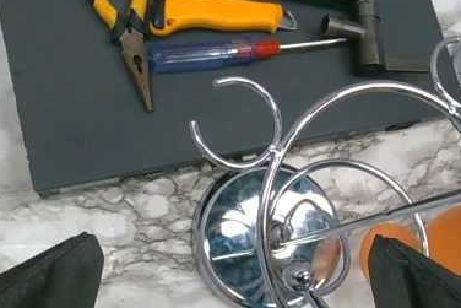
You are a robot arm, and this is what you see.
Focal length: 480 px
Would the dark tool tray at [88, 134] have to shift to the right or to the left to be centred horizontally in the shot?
Right

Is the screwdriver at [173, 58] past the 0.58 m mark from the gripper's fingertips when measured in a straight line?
No

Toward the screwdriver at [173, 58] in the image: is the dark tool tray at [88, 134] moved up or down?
Up

